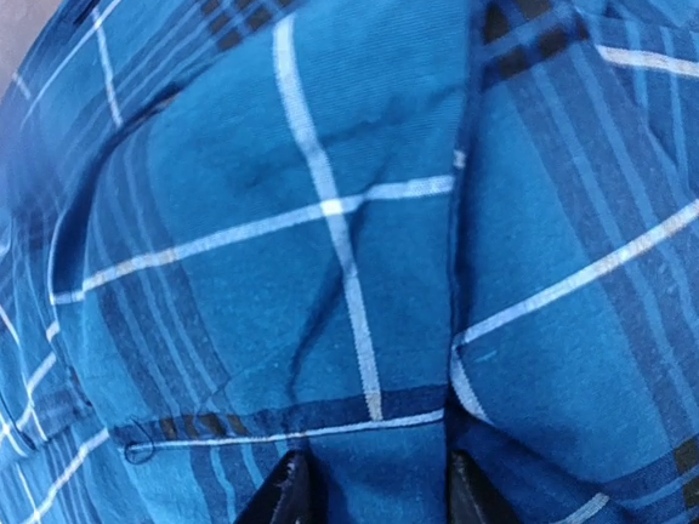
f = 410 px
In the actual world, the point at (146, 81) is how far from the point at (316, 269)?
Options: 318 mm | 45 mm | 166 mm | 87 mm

87 mm

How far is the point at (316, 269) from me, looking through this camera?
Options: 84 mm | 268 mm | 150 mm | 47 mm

84 mm

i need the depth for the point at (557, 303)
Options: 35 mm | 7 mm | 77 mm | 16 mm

77 mm

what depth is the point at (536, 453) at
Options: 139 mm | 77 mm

77 mm

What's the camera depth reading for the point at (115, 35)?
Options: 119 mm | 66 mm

119 mm

